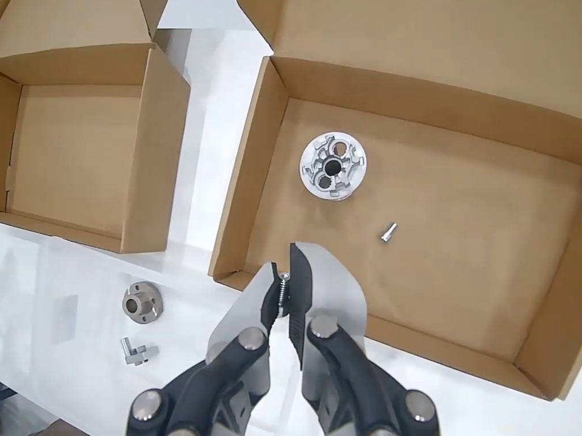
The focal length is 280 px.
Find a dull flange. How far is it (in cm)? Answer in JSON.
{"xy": [141, 304], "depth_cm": 34.2}
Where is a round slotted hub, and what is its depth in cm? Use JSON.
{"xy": [333, 168], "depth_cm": 25.0}
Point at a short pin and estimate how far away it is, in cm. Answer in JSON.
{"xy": [388, 231], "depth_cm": 28.7}
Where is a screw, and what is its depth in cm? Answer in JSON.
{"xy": [283, 290], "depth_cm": 11.6}
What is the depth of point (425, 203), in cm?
28.2
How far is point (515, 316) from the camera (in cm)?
27.0
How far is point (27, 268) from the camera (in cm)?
42.2
